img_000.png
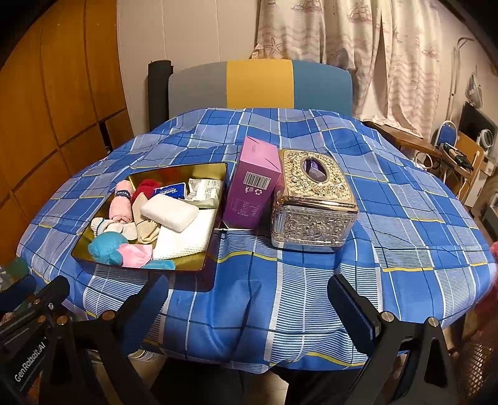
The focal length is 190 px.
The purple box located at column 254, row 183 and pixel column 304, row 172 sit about 0.078 metres from each other.
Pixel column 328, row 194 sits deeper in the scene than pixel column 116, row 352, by 0.194 metres.
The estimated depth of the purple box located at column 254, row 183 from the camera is 0.263 metres.
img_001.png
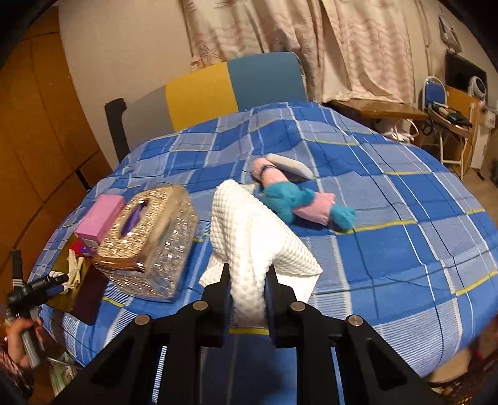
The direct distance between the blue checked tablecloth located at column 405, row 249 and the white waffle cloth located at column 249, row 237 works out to 0.262 metres.
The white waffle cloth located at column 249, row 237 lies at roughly 0.112 metres from the camera.
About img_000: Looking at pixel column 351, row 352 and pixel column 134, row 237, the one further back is pixel column 134, row 237.
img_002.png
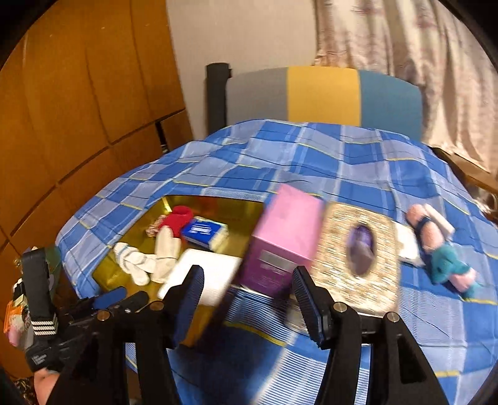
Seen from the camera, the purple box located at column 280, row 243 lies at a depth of 0.181 metres.
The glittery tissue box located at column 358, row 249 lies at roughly 0.186 metres from the camera.
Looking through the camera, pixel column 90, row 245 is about 0.424 metres away.
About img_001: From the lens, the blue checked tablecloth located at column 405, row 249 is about 0.215 metres away.
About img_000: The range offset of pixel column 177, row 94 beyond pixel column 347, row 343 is 0.755 metres.
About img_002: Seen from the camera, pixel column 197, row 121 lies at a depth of 1.420 metres.
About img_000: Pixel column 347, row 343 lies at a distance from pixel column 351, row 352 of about 0.018 metres.
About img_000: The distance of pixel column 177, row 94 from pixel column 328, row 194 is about 1.138 metres.
